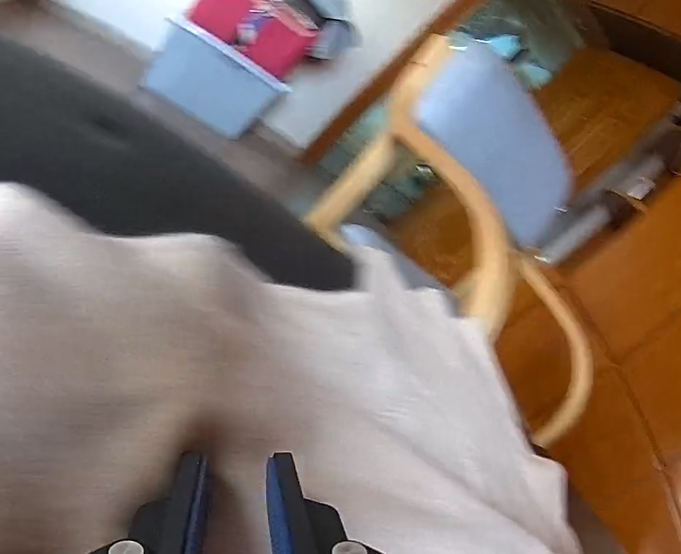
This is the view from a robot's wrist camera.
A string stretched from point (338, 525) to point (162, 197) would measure seven inches.
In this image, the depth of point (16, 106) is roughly seven inches.
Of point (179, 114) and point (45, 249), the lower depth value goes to point (45, 249).
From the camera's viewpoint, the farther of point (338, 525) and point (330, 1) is point (330, 1).
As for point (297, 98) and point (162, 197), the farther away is point (297, 98).
